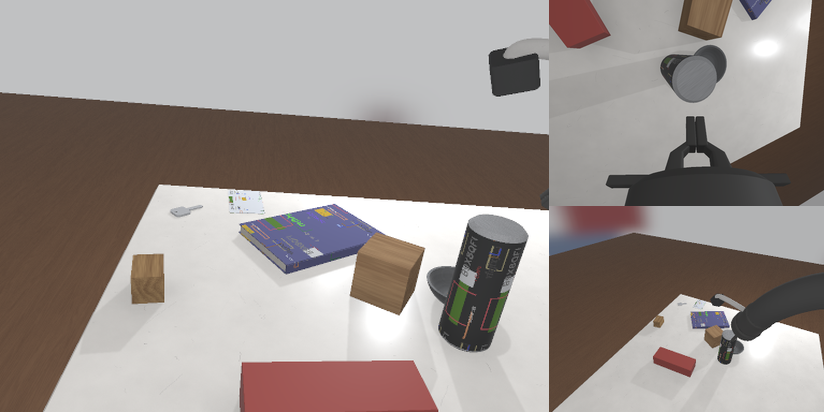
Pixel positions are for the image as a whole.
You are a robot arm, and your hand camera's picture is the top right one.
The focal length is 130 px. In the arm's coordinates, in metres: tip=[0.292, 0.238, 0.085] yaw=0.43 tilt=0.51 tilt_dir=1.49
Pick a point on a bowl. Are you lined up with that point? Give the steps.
Bowl: pixel (714, 58)
Spot straight below the gripper: (667, 82)
Gap right in the picture ≈ 0.101 m
Gap up in the picture ≈ 0.048 m
Picture right, in the arm's axes = (cos(yaw), sin(yaw)) = (cos(0.43), sin(0.43)) = (0.909, 0.417)
Picture up, in the arm's axes = (-sin(yaw), cos(yaw)) = (-0.417, 0.909)
Move = gap right × picture right + gap up × picture up = 0.101 × (0.909, 0.417) + 0.048 × (-0.417, 0.909) = (0.072, 0.086) m
Target = tip + move = (0.292, 0.238) + (0.072, 0.086) = (0.364, 0.324) m
Distance to move = √(0.072² + 0.086²) = 0.112 m
Lined up (within 0.02 m)? 0.112 ≥ 0.02, so no
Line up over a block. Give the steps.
Block: pixel (704, 18)
Spot straight below the gripper: (667, 82)
Gap right in the picture ≈ 0.051 m
Gap up in the picture ≈ 0.106 m
Picture right, in the arm's axes = (cos(yaw), sin(yaw)) = (cos(0.43), sin(0.43)) = (0.909, 0.417)
Picture up, in the arm's axes = (-sin(yaw), cos(yaw)) = (-0.417, 0.909)
Move = gap right × picture right + gap up × picture up = 0.051 × (0.909, 0.417) + 0.106 × (-0.417, 0.909) = (0.002, 0.118) m
Target = tip + move = (0.292, 0.238) + (0.002, 0.118) = (0.294, 0.356) m
Distance to move = √(0.002² + 0.118²) = 0.118 m
Lined up to begin with (within 0.02 m)? 0.118 ≥ 0.02, so no
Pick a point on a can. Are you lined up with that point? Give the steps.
Can: pixel (689, 76)
Spot straight below the gripper: (667, 82)
Gap right in the picture ≈ 0.005 m
Gap up in the picture ≈ 0.035 m
Picture right, in the arm's axes = (cos(yaw), sin(yaw)) = (cos(0.43), sin(0.43)) = (0.909, 0.417)
Picture up, in the arm's axes = (-sin(yaw), cos(yaw)) = (-0.417, 0.909)
Move = gap right × picture right + gap up × picture up = 0.005 × (0.909, 0.417) + 0.035 × (-0.417, 0.909) = (-0.010, 0.034) m
Target = tip + move = (0.292, 0.238) + (-0.010, 0.034) = (0.282, 0.272) m
Distance to move = √((-0.010)² + 0.034²) = 0.035 m
Lined up (within 0.02 m)? 0.035 ≥ 0.02, so no
